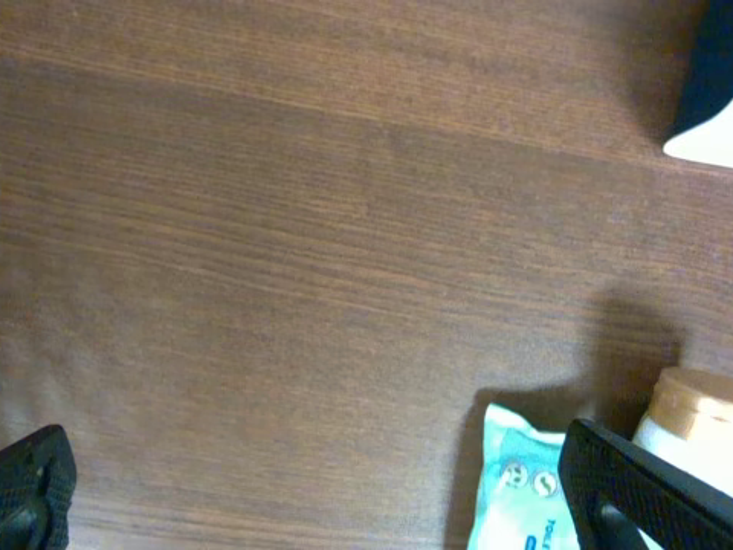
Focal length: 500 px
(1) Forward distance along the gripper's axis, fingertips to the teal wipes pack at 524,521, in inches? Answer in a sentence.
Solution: For the fingertips to be even with the teal wipes pack at 524,521, the arm must advance 4.2 in.
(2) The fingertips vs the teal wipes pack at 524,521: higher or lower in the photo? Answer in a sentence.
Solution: The fingertips are higher in the photo.
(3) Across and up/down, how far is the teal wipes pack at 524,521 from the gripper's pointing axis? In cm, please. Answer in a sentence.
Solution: In the end effector's frame, pointing the fingers straight at the teal wipes pack at 524,521 calls for a shift of 11.0 cm to the right and 16.1 cm down.
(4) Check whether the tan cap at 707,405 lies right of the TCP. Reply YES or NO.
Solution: YES.
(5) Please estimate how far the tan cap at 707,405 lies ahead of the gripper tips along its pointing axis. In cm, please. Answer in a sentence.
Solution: Counting only the direction the gripper points, the tan cap at 707,405 is ahead of the jaw tips by 11.8 cm.
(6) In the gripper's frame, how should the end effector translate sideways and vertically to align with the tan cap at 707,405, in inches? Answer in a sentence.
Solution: Aligning the claw with the tan cap at 707,405 in the gripper's own frame takes 7.5 in to the right and 3.6 in down.
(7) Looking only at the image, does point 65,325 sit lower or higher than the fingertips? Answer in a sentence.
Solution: Point 65,325 is higher in the image.
